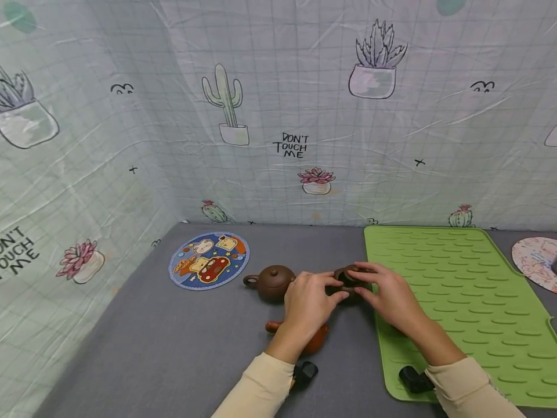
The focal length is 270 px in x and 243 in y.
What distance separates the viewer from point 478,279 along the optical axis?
0.530 meters

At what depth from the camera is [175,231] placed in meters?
0.758

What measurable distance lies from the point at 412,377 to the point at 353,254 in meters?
0.290

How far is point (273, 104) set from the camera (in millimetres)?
507

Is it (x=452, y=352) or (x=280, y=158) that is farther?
(x=280, y=158)

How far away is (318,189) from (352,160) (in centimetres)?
11.3

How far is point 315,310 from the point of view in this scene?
0.414 metres

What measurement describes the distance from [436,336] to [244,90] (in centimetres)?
53.2

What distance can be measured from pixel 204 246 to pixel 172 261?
0.078m

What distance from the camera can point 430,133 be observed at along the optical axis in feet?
1.598

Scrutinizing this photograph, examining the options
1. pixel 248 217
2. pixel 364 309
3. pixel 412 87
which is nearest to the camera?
pixel 412 87

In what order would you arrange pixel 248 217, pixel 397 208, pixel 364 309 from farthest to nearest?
pixel 248 217 → pixel 397 208 → pixel 364 309

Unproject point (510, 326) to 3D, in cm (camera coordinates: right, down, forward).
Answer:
(41.8, 23.5, 44.3)

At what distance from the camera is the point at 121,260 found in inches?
23.55

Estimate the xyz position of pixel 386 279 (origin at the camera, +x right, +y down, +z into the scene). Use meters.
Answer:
(0.177, 0.128, 0.429)

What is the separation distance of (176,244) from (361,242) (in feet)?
1.511

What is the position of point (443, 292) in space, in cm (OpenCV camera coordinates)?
(33.3, 18.7, 51.4)

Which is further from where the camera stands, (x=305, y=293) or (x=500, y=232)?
(x=500, y=232)

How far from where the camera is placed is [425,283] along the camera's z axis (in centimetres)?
53.4

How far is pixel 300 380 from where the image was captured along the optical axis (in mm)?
389

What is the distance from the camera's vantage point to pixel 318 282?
0.453 metres

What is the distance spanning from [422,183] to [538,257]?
0.331 metres

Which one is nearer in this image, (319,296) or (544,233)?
(319,296)
